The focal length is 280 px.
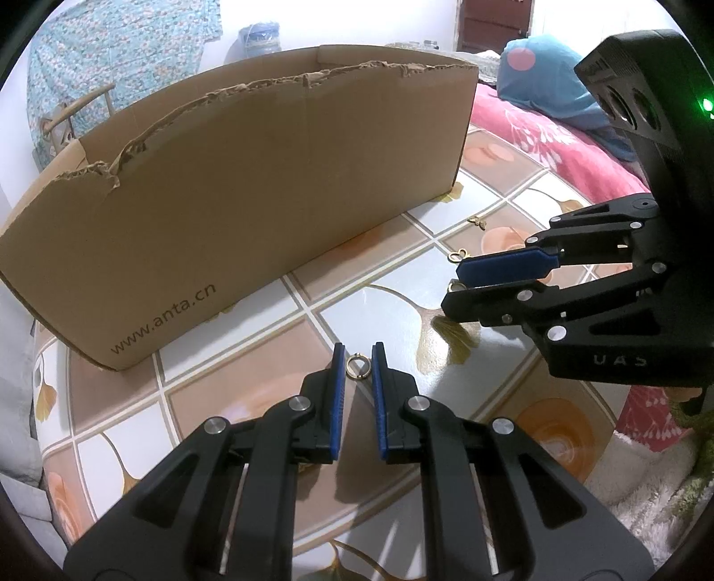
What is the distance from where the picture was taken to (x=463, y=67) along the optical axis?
0.13 meters

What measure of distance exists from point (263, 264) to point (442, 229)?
0.12 meters

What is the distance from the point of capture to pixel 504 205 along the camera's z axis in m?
0.21

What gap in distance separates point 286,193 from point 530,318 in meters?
0.12

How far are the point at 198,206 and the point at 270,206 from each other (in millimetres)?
36

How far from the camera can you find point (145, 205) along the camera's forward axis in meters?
0.08

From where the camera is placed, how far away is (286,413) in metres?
0.07

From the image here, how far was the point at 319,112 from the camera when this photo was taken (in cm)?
10.1

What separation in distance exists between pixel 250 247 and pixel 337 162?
0.06 metres

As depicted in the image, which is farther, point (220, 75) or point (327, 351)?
point (220, 75)

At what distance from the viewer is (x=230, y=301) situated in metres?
0.15

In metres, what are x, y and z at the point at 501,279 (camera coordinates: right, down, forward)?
(0.077, -0.003, 0.135)

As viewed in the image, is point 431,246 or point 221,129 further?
point 431,246

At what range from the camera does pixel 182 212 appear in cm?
9.2

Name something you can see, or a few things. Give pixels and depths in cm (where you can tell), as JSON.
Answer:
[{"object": "gold ring", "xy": [357, 366]}, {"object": "cardboard box", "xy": [249, 197], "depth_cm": 11.1}]

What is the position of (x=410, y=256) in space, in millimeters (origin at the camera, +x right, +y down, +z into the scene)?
(33, -18, 174)

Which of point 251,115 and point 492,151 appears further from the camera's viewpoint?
point 492,151

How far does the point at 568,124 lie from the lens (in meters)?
0.38
